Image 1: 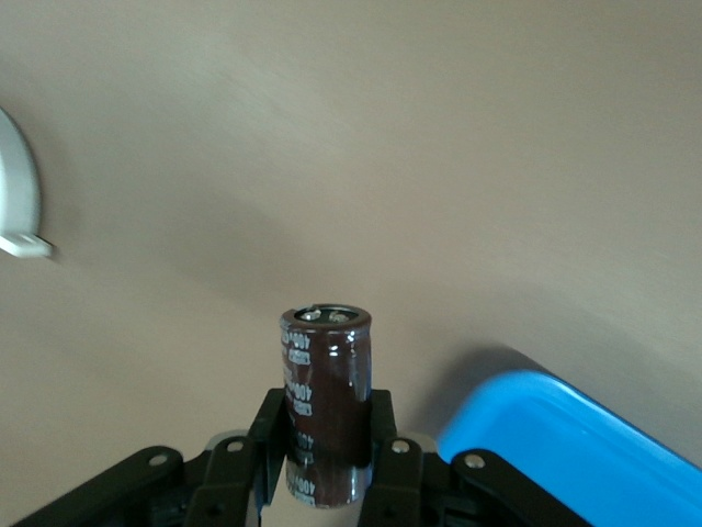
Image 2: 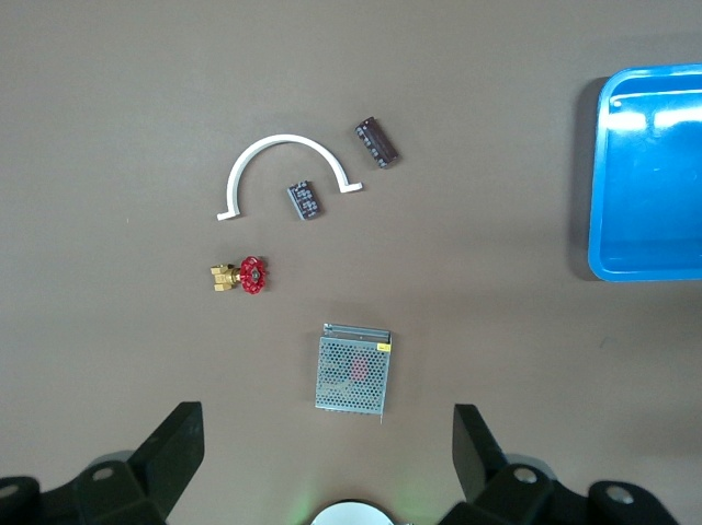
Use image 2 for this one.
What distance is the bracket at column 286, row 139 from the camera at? About 55 centimeters.
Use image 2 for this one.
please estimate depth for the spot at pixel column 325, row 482 About 68 centimeters.
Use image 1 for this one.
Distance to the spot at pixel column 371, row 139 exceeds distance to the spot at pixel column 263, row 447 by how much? About 14 centimeters.
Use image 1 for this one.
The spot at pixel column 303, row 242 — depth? About 28 centimeters.
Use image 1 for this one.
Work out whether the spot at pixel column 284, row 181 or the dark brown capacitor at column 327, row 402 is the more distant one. The spot at pixel column 284, row 181.
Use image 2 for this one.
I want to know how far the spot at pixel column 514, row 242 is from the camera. About 58 centimeters.
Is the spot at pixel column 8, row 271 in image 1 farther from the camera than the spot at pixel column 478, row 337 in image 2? Nope.
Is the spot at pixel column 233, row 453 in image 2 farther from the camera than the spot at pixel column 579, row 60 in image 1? Yep.
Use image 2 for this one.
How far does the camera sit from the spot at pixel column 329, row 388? About 61 centimeters.
